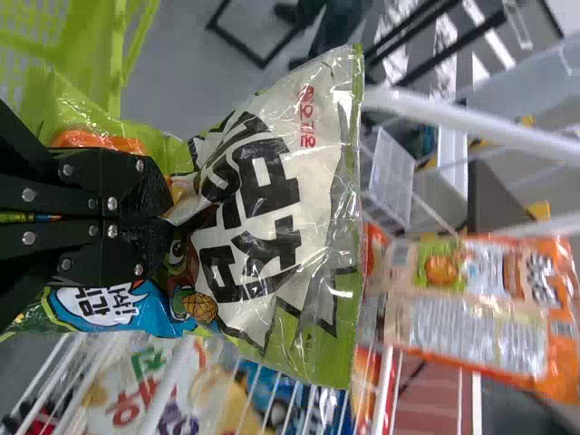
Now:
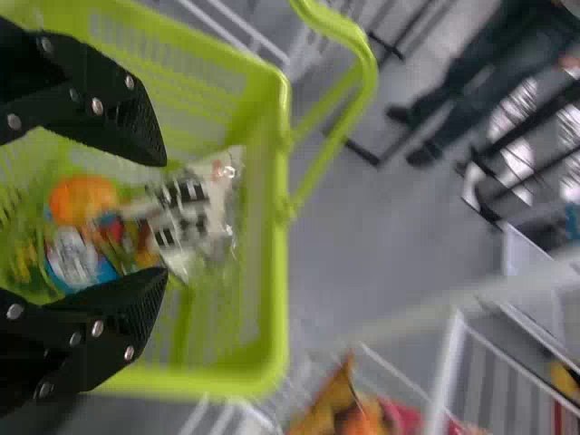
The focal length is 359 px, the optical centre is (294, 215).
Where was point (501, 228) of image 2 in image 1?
[374, 131]
